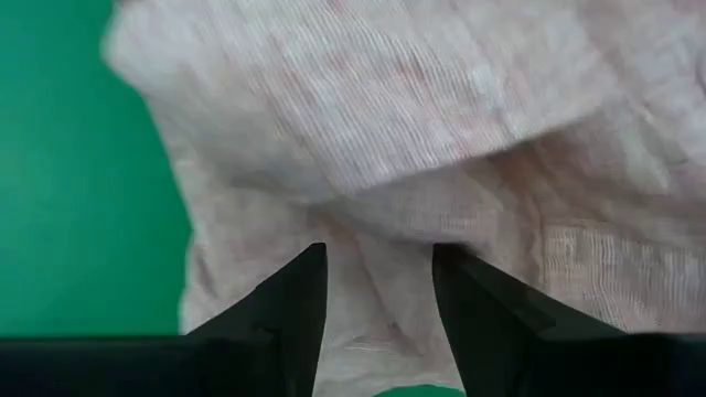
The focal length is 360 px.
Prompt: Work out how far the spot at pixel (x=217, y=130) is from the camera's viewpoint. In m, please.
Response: 0.080 m

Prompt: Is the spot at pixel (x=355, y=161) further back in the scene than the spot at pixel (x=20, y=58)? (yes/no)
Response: No

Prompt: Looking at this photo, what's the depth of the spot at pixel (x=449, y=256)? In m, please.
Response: 0.096 m

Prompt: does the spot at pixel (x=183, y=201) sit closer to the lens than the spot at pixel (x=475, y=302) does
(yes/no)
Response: No

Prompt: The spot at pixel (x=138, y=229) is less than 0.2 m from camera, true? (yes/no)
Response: Yes

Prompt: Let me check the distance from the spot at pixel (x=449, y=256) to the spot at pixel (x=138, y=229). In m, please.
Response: 0.126 m

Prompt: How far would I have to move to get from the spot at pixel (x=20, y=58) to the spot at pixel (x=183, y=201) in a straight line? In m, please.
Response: 0.078 m

